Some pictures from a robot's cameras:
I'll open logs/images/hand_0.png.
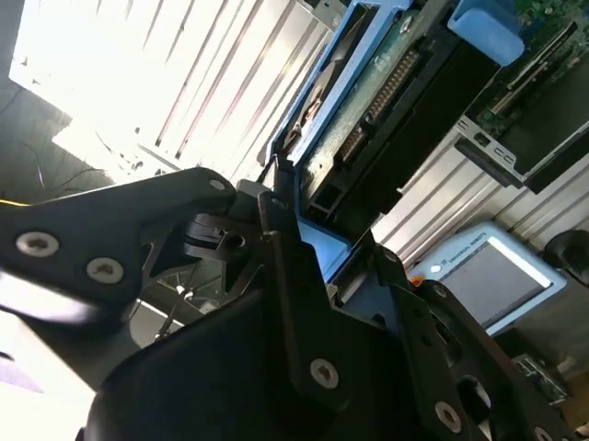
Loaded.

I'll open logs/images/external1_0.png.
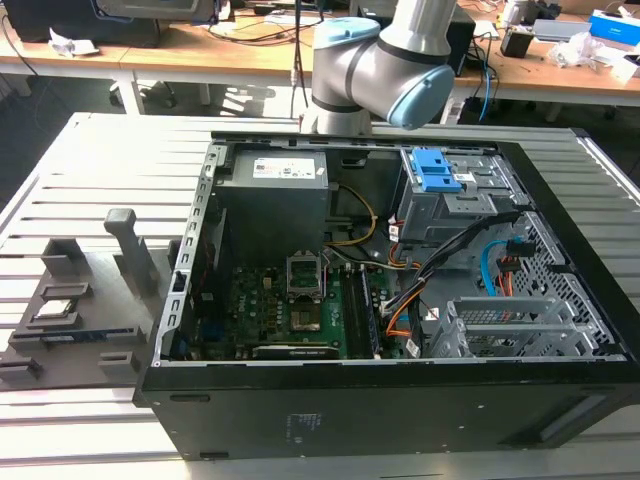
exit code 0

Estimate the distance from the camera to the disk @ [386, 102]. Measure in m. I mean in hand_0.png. 0.116m
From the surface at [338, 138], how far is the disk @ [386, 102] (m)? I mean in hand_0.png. 0.023m
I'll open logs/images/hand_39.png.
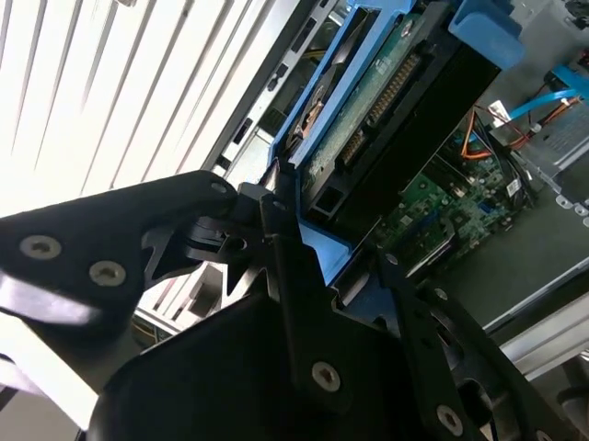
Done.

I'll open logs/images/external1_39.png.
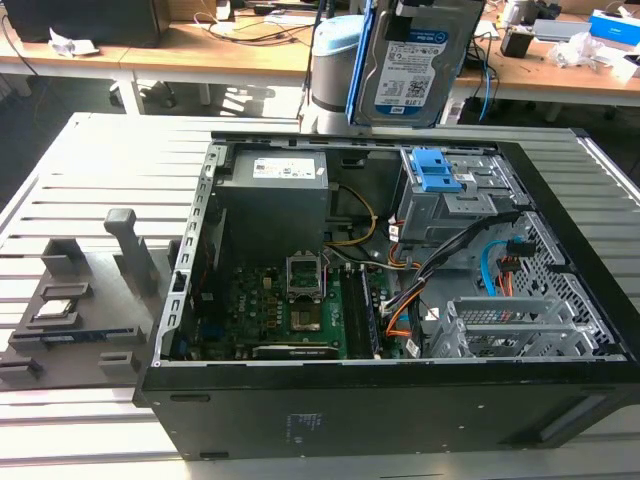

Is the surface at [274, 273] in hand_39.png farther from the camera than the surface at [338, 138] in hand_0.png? nope
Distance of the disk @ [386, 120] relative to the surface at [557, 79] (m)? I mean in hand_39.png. 0.368m
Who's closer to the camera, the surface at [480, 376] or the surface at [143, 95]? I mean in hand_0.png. the surface at [480, 376]
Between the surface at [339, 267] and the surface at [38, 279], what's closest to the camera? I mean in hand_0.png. the surface at [38, 279]
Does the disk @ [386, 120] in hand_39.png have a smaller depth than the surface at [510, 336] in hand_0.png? yep
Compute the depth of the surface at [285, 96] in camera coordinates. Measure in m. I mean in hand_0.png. 0.572m
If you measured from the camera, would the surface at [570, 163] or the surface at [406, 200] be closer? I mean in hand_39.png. the surface at [570, 163]
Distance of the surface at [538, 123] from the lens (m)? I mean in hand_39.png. 0.365m
